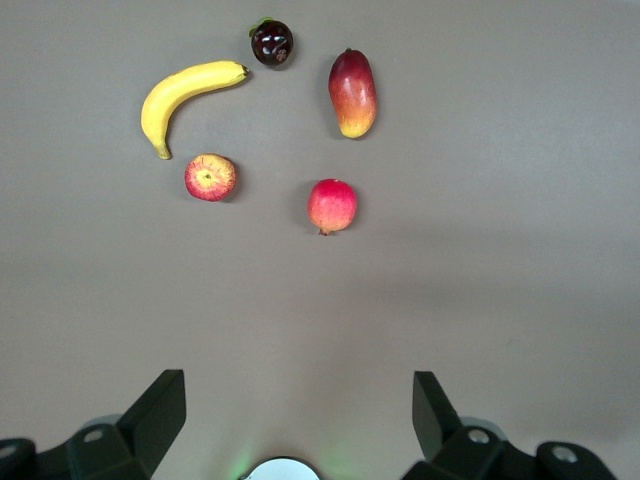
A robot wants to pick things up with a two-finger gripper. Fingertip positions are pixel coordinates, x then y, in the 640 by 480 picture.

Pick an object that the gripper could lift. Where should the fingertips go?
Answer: [[324, 102], [380, 85]]

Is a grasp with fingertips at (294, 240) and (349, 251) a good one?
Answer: No

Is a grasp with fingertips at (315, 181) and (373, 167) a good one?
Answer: No

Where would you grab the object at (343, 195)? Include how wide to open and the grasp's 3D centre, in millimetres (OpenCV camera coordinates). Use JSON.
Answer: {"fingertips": [[303, 210], [360, 199]], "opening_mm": 90, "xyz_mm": [13, -60, 594]}

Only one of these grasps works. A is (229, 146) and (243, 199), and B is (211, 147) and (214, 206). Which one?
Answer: B

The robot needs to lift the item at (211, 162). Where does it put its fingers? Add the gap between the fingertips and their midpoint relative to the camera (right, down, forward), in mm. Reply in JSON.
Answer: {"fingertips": [[209, 147], [216, 206]], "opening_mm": 90, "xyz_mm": [-168, -102, 594]}

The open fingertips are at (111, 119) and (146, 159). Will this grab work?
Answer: No

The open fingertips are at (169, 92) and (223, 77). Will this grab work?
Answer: No

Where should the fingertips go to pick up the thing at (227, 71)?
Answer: [[169, 74], [194, 107]]

